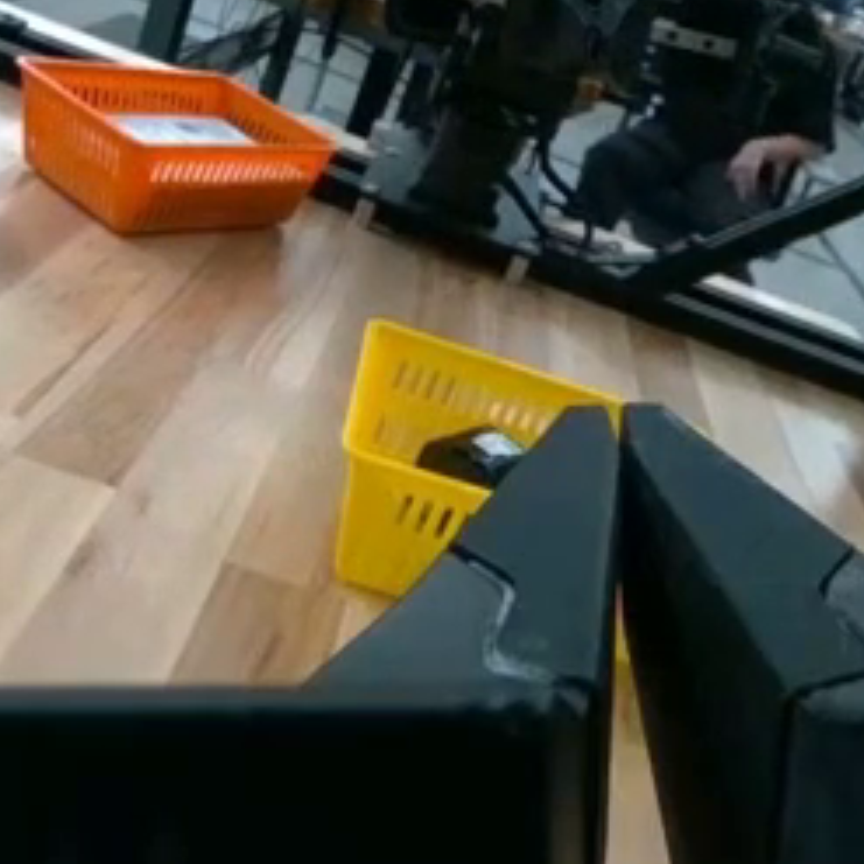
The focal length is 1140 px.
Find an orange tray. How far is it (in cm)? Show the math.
Position in the image: (148, 187)
Endpoints: (26, 140), (322, 167)
Size in the image = sqrt((322 - 26)^2 + (167 - 140)^2) = 297 px
True size: about 16.5 cm
Depth = focal length * true size / size in the image = 1140 * 16.5 / 297 = 63.3 cm
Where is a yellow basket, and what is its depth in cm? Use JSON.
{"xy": [435, 386], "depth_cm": 49.1}
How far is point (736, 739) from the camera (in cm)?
6.8
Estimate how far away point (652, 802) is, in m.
0.362
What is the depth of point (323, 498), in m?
0.450
